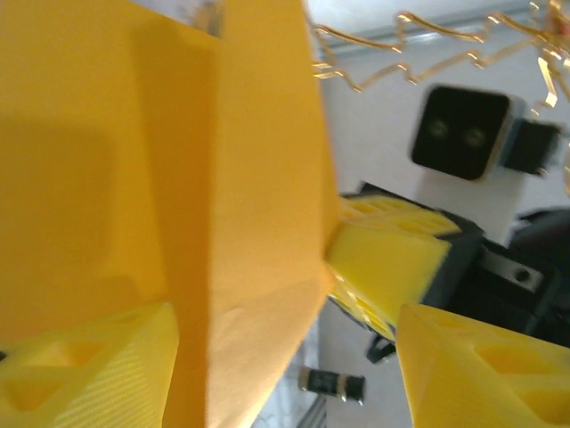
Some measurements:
How far is point [234, 330] from me, looking through this camera, in cm? Number only.

10.3

Distance of point [318, 187] from the lens, in cm? Number only.

10.6

Taking depth into account, what's the distance between point [432, 347] and point [209, 346], in cm? Number only.

6.0

By what amount is point [354, 133] deeper than point [232, 412], in cm? Number only.

61.9

Has point [483, 202] got more than 13 centimeters of space between it and the camera? True or false?

true

Point [432, 347] — depth, in cm? Number only.

7.4

